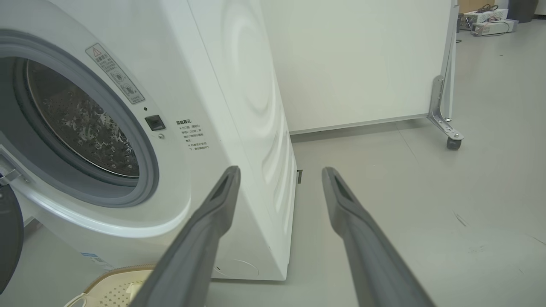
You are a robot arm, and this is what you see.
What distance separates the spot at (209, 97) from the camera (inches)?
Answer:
9.5 inches.
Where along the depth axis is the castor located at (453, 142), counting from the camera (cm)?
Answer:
69.4 centimetres.
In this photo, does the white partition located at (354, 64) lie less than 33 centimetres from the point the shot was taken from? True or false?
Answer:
False.
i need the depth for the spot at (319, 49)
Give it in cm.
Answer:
70.0 centimetres.
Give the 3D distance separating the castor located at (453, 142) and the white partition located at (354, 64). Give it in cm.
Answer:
43.0 centimetres.
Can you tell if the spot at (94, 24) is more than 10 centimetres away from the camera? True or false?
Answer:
True.
